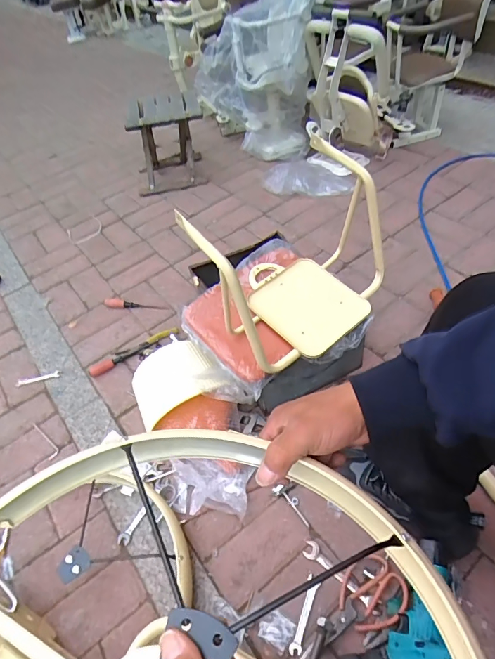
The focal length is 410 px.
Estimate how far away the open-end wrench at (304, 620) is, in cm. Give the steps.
Edge pixels: (311, 588), (293, 657)
True size across the view ≈ 12.0 cm
Size in pixels = sqrt((311 - 293)^2 + (657 - 588)^2) = 71 px
Depth = focal length * true size / size in pixels = 410 * 12.0 / 71 = 69.3 cm
